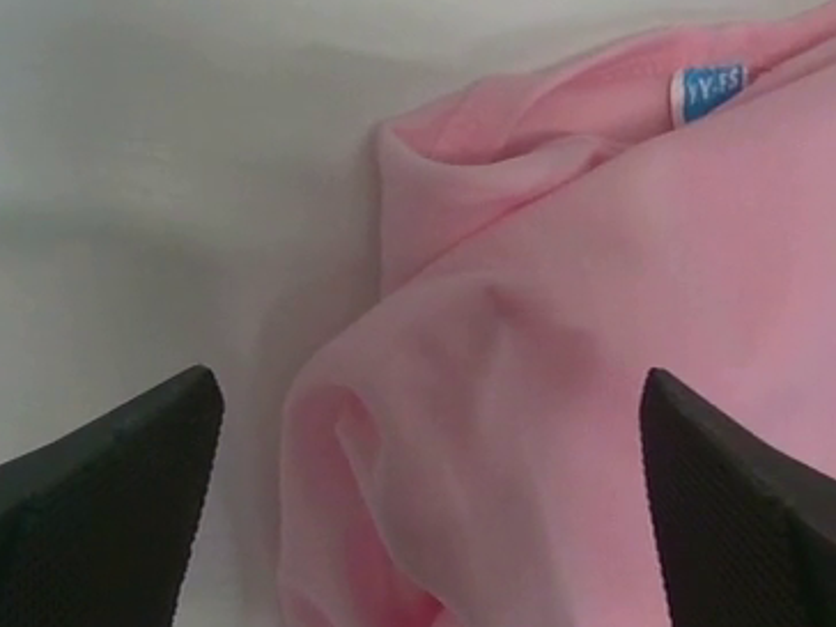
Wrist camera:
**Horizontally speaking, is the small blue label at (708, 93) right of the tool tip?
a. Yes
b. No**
a

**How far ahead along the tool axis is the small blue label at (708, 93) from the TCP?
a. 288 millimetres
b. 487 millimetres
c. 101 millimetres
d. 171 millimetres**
c

